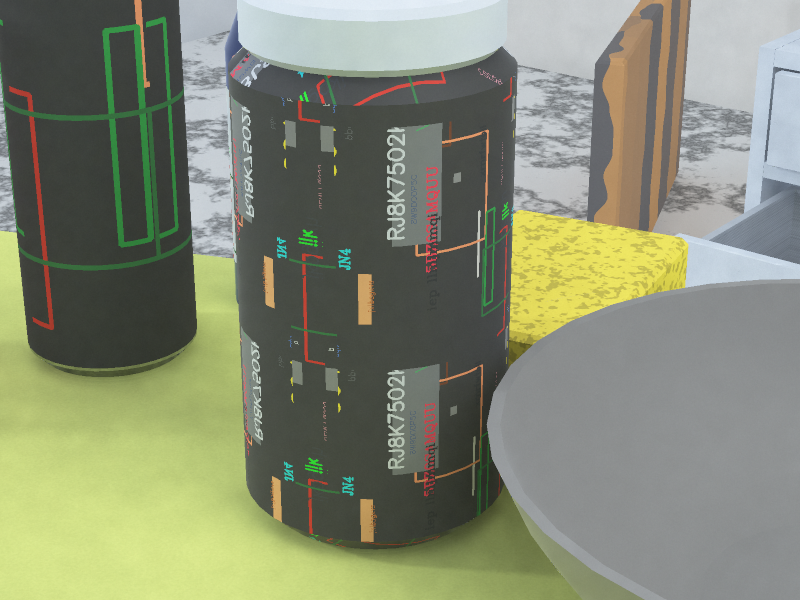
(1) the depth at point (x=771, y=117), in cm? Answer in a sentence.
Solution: Point (x=771, y=117) sits 151.6 cm from the camera.
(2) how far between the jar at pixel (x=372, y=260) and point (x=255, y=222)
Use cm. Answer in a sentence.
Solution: Between the jar at pixel (x=372, y=260) and point (x=255, y=222), the distance is 3.1 cm.
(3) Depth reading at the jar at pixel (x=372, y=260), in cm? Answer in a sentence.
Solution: The scene depth at the jar at pixel (x=372, y=260) is 36.4 cm.
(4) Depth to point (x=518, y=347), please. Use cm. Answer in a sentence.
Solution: Point (x=518, y=347) appears at a camera distance of 43.3 cm.
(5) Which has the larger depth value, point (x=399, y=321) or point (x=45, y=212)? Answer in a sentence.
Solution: Out of point (x=399, y=321) and point (x=45, y=212), the one further from the camera is point (x=45, y=212).
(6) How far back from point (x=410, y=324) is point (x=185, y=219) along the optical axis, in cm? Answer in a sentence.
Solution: Depth-wise, point (x=185, y=219) exceeds point (x=410, y=324) by 11.6 cm.
